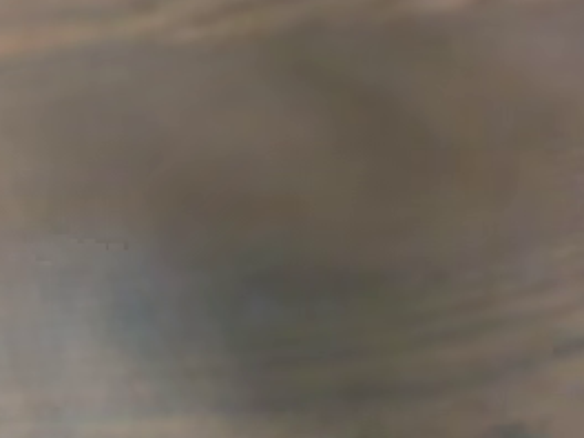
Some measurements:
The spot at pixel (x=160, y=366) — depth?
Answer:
The camera is separated from the spot at pixel (x=160, y=366) by 259 mm.
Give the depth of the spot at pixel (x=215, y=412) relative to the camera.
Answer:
The spot at pixel (x=215, y=412) has a depth from the camera of 257 mm.
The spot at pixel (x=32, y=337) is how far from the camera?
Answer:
From where the picture was taken, the spot at pixel (x=32, y=337) is about 254 mm away.
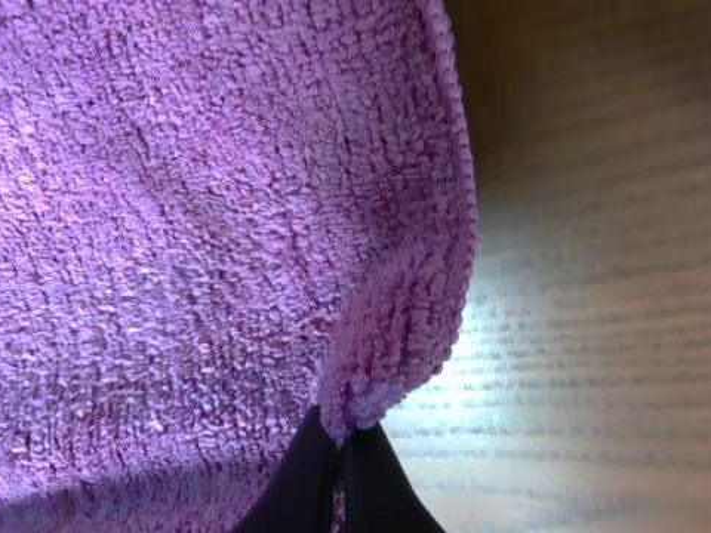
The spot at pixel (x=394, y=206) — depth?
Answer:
The camera is separated from the spot at pixel (x=394, y=206) by 101 mm.
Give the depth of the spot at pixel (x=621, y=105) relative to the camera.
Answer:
The spot at pixel (x=621, y=105) has a depth from the camera of 87 mm.
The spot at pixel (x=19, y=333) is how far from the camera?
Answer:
From where the picture was taken, the spot at pixel (x=19, y=333) is about 130 mm away.
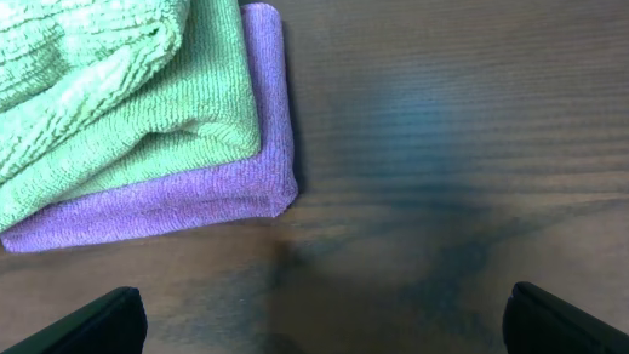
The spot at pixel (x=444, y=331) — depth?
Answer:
The camera is separated from the spot at pixel (x=444, y=331) by 159 mm.
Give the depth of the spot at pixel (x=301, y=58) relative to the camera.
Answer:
The spot at pixel (x=301, y=58) has a depth from the camera of 231 mm.
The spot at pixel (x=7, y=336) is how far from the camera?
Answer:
From where the picture was taken, the spot at pixel (x=7, y=336) is about 182 mm away.
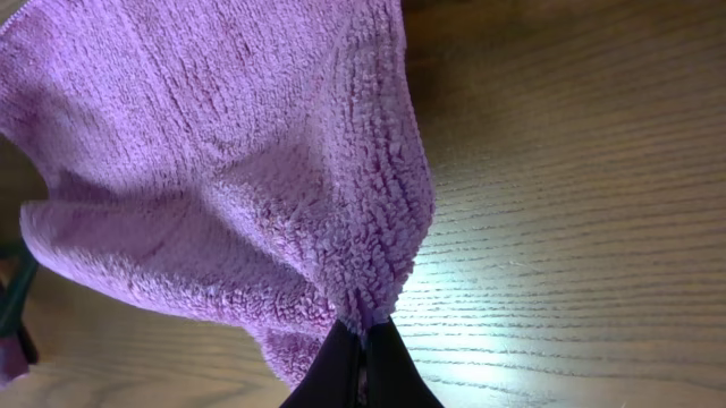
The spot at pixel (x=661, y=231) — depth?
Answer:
The camera is separated from the spot at pixel (x=661, y=231) by 154 mm.
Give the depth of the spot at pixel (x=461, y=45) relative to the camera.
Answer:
The spot at pixel (x=461, y=45) has a depth from the camera of 161 mm.
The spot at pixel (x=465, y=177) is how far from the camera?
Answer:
From where the picture was taken, the spot at pixel (x=465, y=177) is about 176 mm away.
